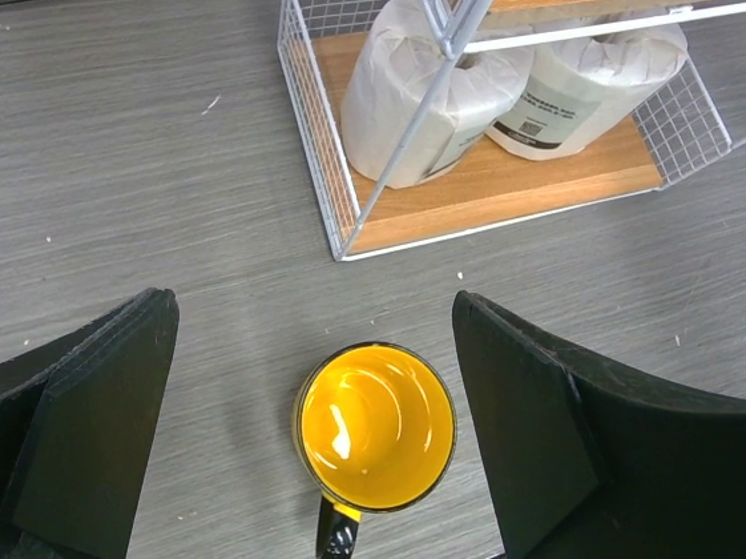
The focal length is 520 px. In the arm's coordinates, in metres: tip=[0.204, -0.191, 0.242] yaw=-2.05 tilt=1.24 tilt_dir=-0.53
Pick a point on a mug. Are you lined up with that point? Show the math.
Mug: pixel (376, 426)
Going straight down, the gripper lands at: (267, 383)
Gap right in the picture ≈ 0.070 m
Gap up in the picture ≈ -0.029 m
Picture right, in the arm's axes = (cos(yaw), sin(yaw)) = (cos(-2.05), sin(-2.05)) = (-0.461, -0.887)
Picture up, in the arm's axes = (-sin(yaw), cos(yaw)) = (0.887, -0.461)
Move = gap right × picture right + gap up × picture up = 0.070 × (-0.461, -0.887) + (-0.029) × (0.887, -0.461) = (-0.058, -0.049) m
New position = tip + move = (0.204, -0.191) + (-0.058, -0.049) = (0.146, -0.240) m
Length of the move = √((-0.058)² + (-0.049)²) = 0.076 m
Lined up (within 0.02 m)? 0.076 ≥ 0.02, so no
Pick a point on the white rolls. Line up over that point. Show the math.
White rolls: pixel (388, 87)
Going straight down, the gripper lands at: (267, 383)
Gap right in the picture ≈ 0.059 m
Gap up in the picture ≈ 0.160 m
Picture right, in the arm's axes = (cos(yaw), sin(yaw)) = (cos(-2.05), sin(-2.05)) = (-0.461, -0.887)
Picture up, in the arm's axes = (-sin(yaw), cos(yaw)) = (0.887, -0.461)
Move = gap right × picture right + gap up × picture up = 0.059 × (-0.461, -0.887) + 0.160 × (0.887, -0.461) = (0.115, -0.126) m
New position = tip + move = (0.204, -0.191) + (0.115, -0.126) = (0.319, -0.317) m
Length of the move = √(0.115² + (-0.126)²) = 0.171 m
Lined up before the move (within 0.02 m)? 0.171 ≥ 0.02, so no
